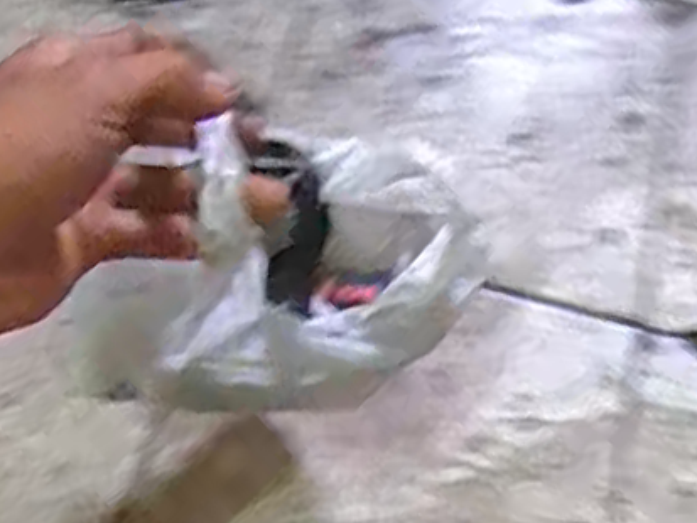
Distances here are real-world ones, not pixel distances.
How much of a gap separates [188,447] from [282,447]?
0.061m

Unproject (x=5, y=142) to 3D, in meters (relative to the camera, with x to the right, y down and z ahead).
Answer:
(-0.102, -0.035, 0.311)

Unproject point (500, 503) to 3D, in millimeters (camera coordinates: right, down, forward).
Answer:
(96, 154, 701)

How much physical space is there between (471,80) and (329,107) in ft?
0.370

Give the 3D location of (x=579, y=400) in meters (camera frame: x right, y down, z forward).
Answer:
(0.154, 0.093, 0.735)

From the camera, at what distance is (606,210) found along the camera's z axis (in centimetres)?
79.6

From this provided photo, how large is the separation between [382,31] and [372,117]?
100 mm

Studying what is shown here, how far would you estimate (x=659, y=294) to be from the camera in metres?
0.776

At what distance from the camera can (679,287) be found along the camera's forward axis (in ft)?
2.552

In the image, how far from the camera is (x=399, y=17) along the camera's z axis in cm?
87.1

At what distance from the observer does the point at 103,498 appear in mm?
688

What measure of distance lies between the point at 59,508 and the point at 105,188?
358 mm

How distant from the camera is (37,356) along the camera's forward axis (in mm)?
721

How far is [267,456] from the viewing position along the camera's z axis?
697 millimetres

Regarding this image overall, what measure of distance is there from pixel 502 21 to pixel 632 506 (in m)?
0.394

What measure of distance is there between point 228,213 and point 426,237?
17.7 centimetres

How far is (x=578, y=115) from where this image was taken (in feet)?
2.718

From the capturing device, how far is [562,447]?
0.720 metres
